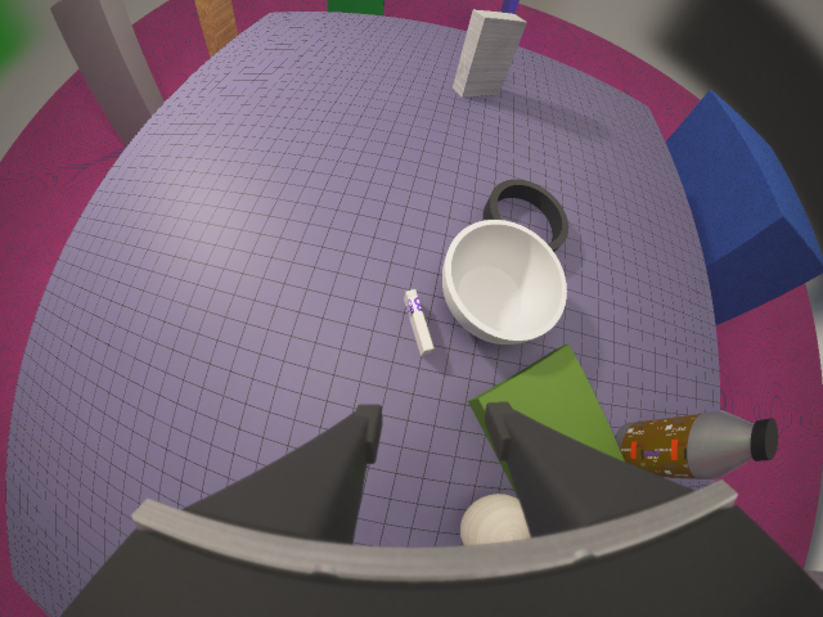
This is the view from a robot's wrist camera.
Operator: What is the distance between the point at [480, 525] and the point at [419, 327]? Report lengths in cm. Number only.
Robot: 16.1
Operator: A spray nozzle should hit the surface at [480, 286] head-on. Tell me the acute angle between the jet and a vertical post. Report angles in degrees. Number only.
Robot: 0
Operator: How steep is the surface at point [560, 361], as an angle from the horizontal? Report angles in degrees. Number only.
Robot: 0
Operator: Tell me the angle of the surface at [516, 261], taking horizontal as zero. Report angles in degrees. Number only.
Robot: 59
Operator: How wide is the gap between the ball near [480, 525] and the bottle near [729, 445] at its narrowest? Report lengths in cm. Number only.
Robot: 11.6
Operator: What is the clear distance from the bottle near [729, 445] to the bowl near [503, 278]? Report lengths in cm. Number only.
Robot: 14.0
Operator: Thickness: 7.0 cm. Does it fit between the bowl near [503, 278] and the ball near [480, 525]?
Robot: yes
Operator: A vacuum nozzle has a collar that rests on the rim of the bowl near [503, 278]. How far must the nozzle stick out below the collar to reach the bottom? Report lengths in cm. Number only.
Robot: 4.6
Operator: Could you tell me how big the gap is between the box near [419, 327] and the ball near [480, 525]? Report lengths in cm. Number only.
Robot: 12.6
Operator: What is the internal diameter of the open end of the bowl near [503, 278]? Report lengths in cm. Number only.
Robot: 9.7
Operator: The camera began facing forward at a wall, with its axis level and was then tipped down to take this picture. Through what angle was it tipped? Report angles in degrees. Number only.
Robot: 69
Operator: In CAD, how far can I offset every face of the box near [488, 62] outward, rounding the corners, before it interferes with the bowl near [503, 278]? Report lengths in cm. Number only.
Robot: 26.7
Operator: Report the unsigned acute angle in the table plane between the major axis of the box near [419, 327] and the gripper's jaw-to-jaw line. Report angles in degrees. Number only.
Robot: 74
